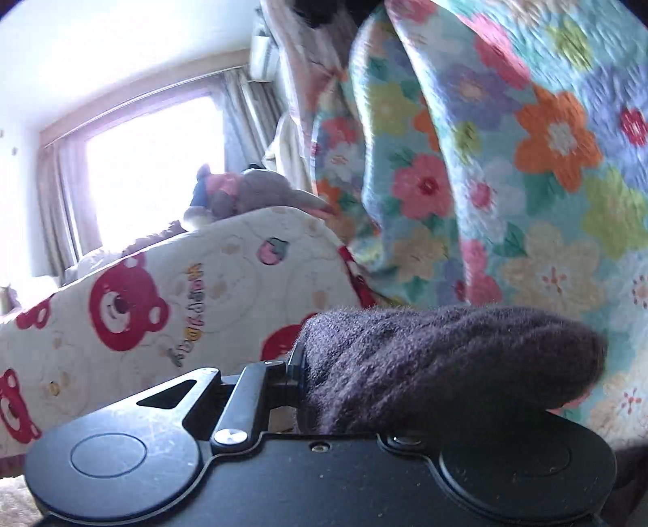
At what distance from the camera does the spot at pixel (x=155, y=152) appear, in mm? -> 2023mm
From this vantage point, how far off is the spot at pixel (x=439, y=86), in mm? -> 383mm
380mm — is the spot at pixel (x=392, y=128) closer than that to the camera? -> nope
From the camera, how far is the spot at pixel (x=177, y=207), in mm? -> 2081mm
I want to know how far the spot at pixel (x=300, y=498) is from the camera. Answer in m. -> 0.042m
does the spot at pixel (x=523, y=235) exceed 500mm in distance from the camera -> nope
